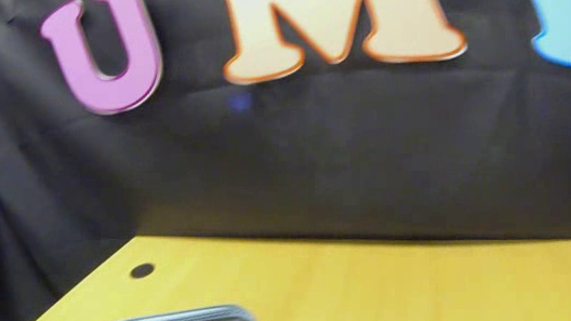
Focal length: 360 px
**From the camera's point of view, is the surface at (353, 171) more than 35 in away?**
no

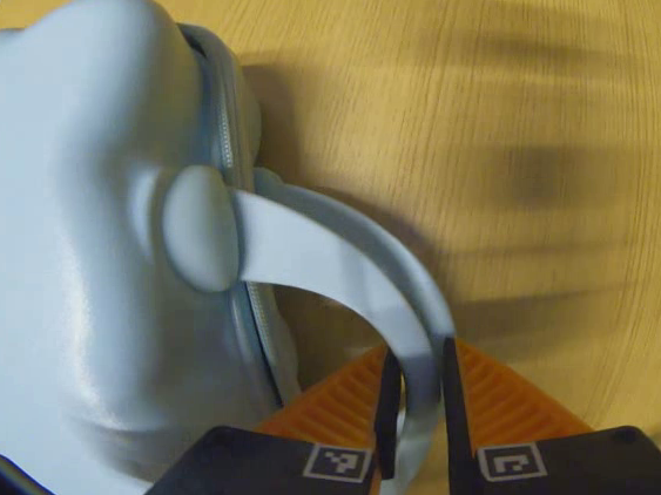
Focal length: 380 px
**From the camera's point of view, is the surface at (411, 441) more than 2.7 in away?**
yes

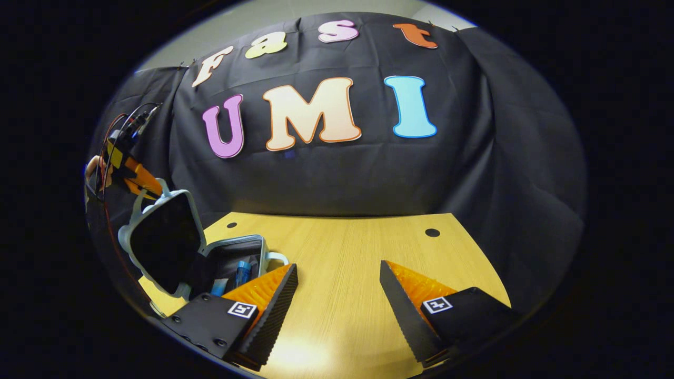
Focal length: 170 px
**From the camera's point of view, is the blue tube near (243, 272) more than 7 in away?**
yes

